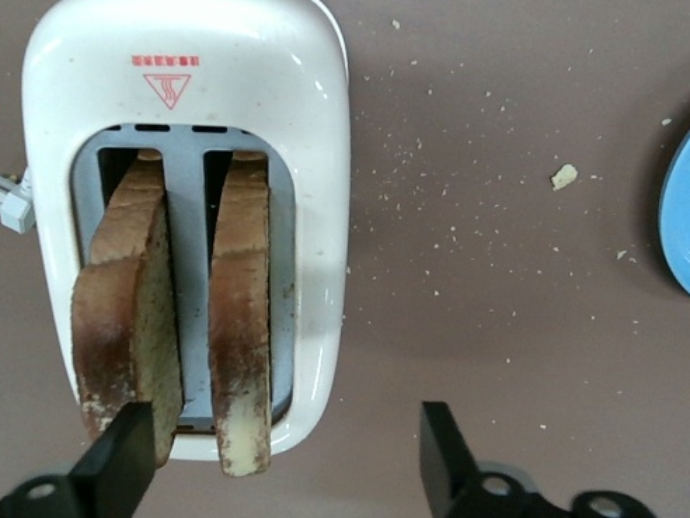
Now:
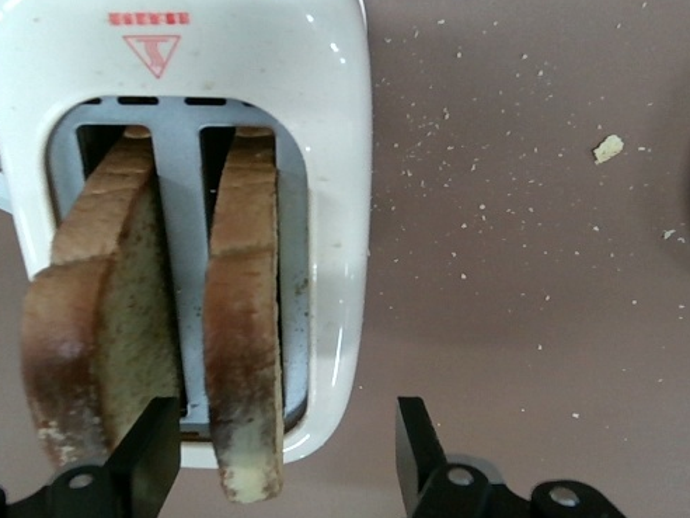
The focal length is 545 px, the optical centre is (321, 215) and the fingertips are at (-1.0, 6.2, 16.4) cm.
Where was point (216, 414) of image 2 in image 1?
[217, 388]
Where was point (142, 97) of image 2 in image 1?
[156, 125]
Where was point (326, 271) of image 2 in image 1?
[309, 276]
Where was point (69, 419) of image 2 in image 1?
[110, 392]
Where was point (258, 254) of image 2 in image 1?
[254, 255]
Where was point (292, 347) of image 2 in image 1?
[279, 345]
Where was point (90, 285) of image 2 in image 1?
[128, 279]
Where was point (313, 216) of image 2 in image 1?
[299, 228]
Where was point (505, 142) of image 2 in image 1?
[472, 170]
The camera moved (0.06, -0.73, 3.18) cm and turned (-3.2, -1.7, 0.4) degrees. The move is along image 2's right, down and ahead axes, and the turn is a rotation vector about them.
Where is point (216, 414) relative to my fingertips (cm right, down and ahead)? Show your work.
Same point in image 1: (217, 388)
Lens distortion: small
Corrected for the turn = (217, 388) rotated by (3.2, 1.7, -0.4) degrees = (236, 355)
Disparity in y = 355 - 414 = -59 px
Pixels from centre = 355 - 215 = 140 px
Depth = (focal length * move down - pixels from centre * move ahead) / disparity = (545 * (-0.73) - 140 * 3.18) / (-59) = (-397.85 - 445.2) / (-59) = -843.05 / (-59) = 14.3 cm
Right of the camera = (x - centre x) * depth / focal length = (216 - 321) * 14.3 / 545 = -2.8 cm
Down from the camera = (y - centre y) * depth / focal length = (414 - 215) * 14.3 / 545 = 5.2 cm
From the fingertips = (right, down, depth) - fingertips = (-2.8, 5.2, 14.3) - (-1.0, 6.2, 16.4) = (-1.8, -1.0, -2.1) cm
Is that point where the fingertips would close? maybe
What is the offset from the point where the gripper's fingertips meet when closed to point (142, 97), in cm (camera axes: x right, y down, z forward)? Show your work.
Same point in image 1: (156, 125)
Lens distortion: small
Corrected for the turn = (156, 125) rotated by (3.2, 1.7, -0.4) degrees = (171, 95)
Disparity in x = 171 - 142 = 29 px
Pixels from centre = 171 - 321 = -150 px
Depth = (focal length * move right - pixels from centre * move ahead) / disparity = (545 * 0.06 - (-150) * 3.18) / 29 = (32.7 - (-477)) / 29 = 509.7 / 29 = 17.6 cm
Right of the camera = (x - centre x) * depth / focal length = (142 - 321) * 17.6 / 545 = -5.8 cm
Down from the camera = (y - centre y) * depth / focal length = (97 - 215) * 17.6 / 545 = -3.8 cm
From the fingertips = (right, down, depth) - fingertips = (-5.8, -3.8, 17.6) - (-1.0, 6.2, 16.4) = (-4.8, -10.0, 1.2) cm
Is that point where the fingertips would close? no
